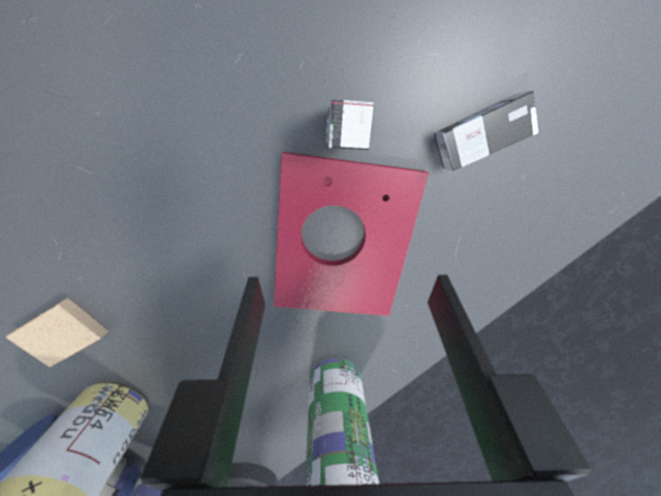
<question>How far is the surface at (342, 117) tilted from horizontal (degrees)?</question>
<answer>0 deg</answer>
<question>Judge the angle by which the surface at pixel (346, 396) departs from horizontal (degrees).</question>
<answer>90 deg</answer>
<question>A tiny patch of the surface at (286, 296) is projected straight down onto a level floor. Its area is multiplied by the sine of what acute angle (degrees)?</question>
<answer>90 deg</answer>
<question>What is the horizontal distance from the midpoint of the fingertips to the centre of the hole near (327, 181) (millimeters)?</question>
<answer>41 millimetres</answer>
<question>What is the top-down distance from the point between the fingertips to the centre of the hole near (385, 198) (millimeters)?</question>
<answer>45 millimetres</answer>
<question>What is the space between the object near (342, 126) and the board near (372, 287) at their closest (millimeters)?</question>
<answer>10 millimetres</answer>
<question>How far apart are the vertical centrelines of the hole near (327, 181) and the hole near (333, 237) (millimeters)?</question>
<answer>43 millimetres</answer>
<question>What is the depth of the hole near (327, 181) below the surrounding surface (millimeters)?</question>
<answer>4 millimetres</answer>
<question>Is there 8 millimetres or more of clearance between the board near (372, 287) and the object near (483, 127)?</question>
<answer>Yes</answer>
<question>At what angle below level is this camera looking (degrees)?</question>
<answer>66 deg</answer>
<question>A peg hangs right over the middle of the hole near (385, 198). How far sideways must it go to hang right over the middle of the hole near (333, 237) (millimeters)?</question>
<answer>48 millimetres</answer>
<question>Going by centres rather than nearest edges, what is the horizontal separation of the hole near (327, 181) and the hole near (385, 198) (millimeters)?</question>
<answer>44 millimetres</answer>
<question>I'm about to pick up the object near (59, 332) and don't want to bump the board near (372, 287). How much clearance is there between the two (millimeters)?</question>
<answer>158 millimetres</answer>
